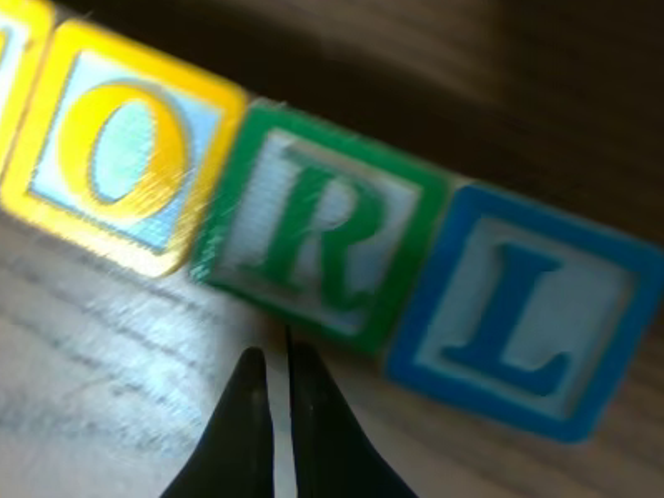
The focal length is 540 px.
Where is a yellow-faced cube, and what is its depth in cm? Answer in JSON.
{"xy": [132, 120], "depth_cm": 7.8}
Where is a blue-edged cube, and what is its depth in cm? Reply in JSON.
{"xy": [531, 308], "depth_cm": 7.4}
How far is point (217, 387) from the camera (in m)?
0.112
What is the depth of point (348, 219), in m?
0.075
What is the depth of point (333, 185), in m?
0.075
